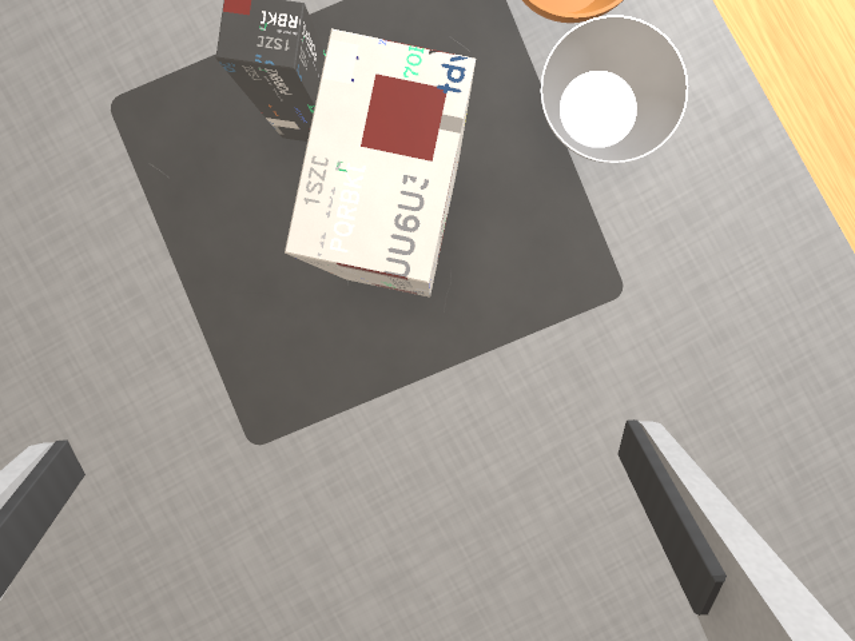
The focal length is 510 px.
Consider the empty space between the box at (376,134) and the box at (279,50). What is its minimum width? 3.3 cm
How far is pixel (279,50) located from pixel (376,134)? 11.1 cm
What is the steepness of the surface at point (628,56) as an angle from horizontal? 55 deg
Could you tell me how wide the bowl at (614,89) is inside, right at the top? 12.0 cm
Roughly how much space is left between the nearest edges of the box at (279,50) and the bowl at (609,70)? 17.2 cm
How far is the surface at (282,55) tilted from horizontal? 0 deg
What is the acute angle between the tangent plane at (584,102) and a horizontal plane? 0 deg
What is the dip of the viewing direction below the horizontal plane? 89 deg
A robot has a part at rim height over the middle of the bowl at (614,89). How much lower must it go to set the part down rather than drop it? 4.1 cm
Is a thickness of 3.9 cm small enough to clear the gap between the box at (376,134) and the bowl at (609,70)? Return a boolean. True
